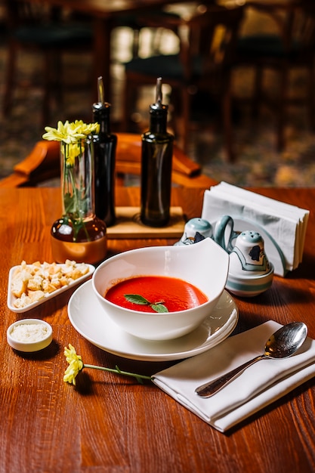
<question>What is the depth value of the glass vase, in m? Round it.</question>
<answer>~1.3 meters</answer>
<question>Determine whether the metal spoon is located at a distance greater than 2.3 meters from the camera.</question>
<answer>no</answer>
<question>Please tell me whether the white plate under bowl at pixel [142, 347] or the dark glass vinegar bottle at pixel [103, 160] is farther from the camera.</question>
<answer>the dark glass vinegar bottle</answer>
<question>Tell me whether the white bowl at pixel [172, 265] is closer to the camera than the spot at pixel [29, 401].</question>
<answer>no</answer>
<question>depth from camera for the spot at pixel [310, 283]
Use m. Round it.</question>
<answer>~1.3 meters</answer>
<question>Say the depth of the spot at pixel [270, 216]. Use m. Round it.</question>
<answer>~1.3 meters</answer>
